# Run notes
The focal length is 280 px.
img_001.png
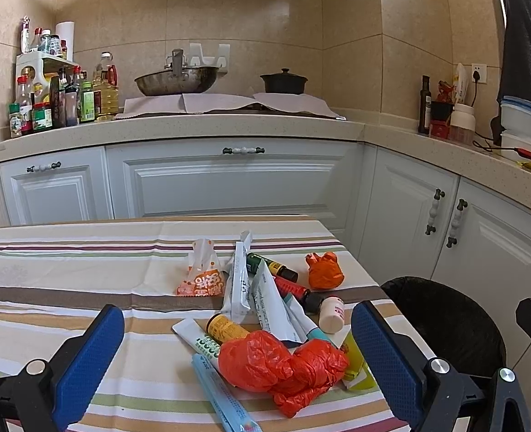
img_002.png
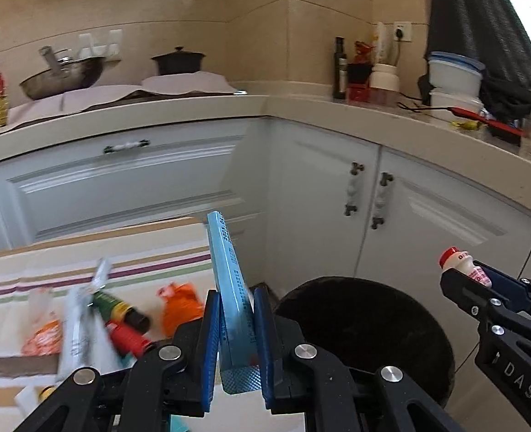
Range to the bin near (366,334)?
43.4 centimetres
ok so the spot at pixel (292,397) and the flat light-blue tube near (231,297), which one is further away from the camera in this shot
the flat light-blue tube near (231,297)
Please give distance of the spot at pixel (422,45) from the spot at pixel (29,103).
134.2 centimetres
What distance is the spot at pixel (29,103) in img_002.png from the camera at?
56.5 centimetres
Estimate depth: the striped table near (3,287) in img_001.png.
24.8 centimetres
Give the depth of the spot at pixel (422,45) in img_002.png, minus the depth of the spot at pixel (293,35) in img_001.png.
-40.8 centimetres
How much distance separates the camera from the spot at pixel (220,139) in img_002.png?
75.5 centimetres
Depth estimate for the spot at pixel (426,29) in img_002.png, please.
74.6 centimetres
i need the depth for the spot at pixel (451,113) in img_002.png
60.6 centimetres
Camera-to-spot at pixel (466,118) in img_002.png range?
57.6 centimetres
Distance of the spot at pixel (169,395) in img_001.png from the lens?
17.8 centimetres
